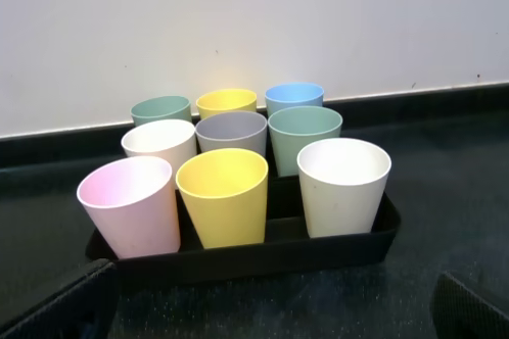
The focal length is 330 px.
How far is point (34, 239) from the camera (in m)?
0.365
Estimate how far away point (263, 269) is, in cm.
29.0
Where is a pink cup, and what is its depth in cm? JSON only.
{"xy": [125, 193], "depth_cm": 31.1}
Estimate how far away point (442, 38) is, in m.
0.518
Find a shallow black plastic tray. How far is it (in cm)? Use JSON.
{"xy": [290, 253], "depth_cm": 28.2}
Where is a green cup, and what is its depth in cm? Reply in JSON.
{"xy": [304, 124], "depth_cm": 41.6}
